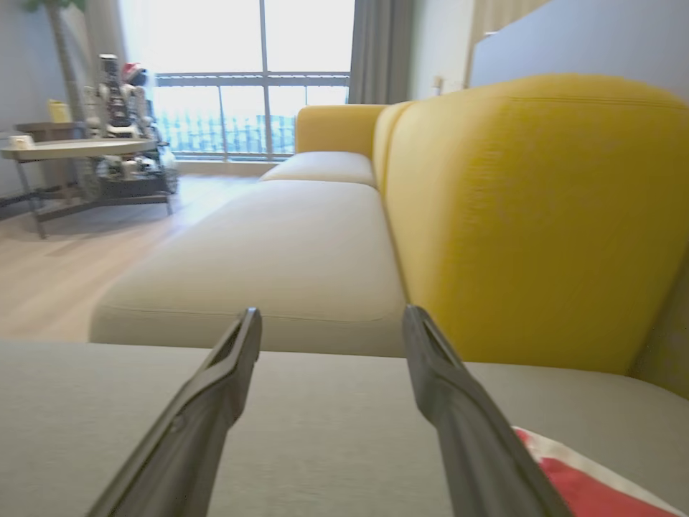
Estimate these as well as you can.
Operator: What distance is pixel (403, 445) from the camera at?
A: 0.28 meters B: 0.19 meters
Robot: A
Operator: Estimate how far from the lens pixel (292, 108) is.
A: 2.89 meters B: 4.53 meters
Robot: A
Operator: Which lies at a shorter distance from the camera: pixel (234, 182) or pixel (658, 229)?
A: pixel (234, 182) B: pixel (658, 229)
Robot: B
